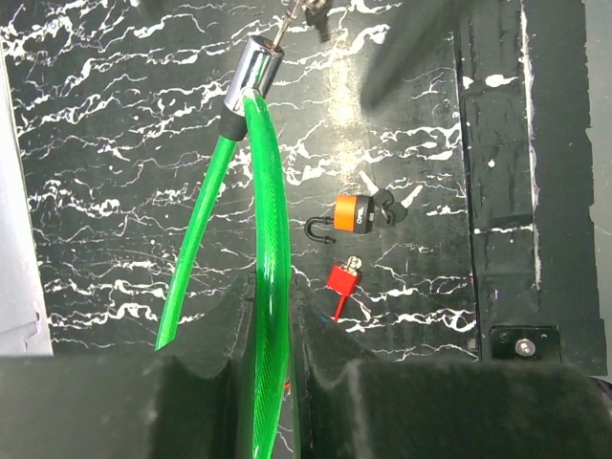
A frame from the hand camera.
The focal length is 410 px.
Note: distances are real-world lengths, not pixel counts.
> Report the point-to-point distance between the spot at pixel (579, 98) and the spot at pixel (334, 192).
0.278 m
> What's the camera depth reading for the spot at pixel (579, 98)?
0.447 m
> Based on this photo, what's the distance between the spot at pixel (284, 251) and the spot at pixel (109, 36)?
0.620 m
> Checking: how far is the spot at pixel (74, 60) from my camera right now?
0.630 m
